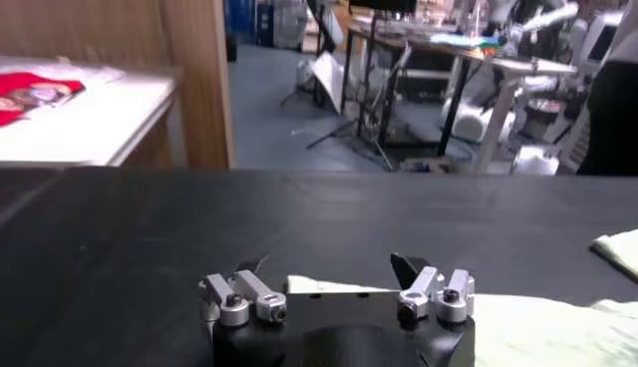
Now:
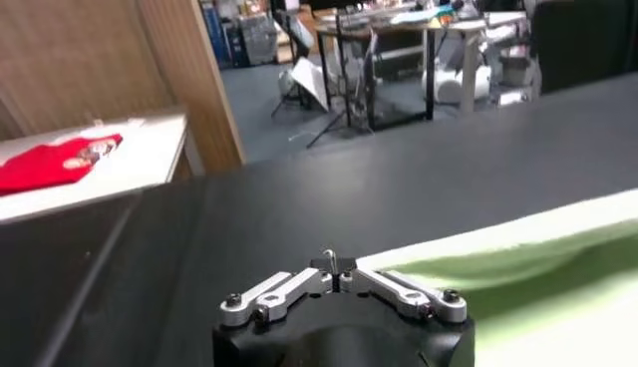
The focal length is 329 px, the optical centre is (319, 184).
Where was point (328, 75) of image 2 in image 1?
[349, 77]
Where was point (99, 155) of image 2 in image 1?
[38, 101]
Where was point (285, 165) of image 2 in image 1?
[270, 186]
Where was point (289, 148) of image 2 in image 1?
[289, 142]
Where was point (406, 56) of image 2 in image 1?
[433, 79]
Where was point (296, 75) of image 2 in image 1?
[316, 68]
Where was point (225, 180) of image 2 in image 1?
[182, 186]
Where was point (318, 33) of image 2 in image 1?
[350, 31]
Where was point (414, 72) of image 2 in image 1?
[436, 97]
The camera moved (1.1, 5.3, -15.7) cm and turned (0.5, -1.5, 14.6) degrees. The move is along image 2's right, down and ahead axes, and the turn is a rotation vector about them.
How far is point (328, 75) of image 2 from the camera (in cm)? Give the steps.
Same point in image 1: (349, 77)
Lens distortion: small
With the camera's turn undone = (349, 77) rotated by (-0.5, 1.5, -14.6) degrees = (330, 75)
Parallax in x = 330 − 328 = 2 px, too small to triangulate
Depth by eye ≈ 331.0 cm
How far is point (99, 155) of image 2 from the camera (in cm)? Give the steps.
Same point in image 1: (38, 101)
Lens distortion: small
With the camera's turn undone = (38, 101) rotated by (-0.5, 1.5, -14.6) degrees = (42, 176)
Parallax in x = 42 − 99 = -57 px
Pixels from centre = 42 − 319 = -277 px
Depth = (focal length × move right − pixels from centre × move ahead) / parallax = (329 × 1.1 − (-277) × (-15.7)) / (-57) = (361.9 − 4348.9) / (-57) = -3987 / (-57) = 69.9 cm
